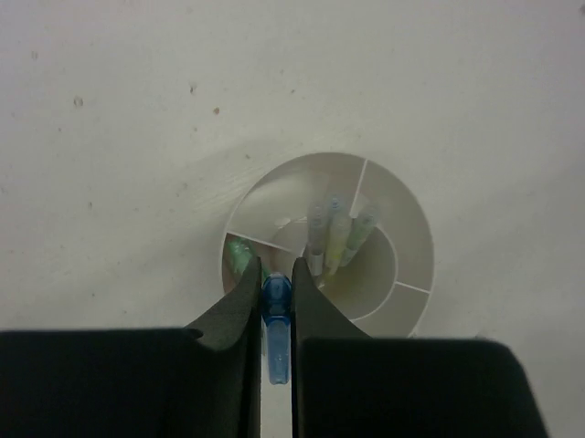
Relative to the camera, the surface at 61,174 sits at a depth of 11.0 inches.
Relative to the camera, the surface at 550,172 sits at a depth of 15.2 inches.
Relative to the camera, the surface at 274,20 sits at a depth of 12.6 inches.
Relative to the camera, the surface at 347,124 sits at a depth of 13.2 inches.
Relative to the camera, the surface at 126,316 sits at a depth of 11.4 inches.
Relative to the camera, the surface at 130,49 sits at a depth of 11.5 inches.
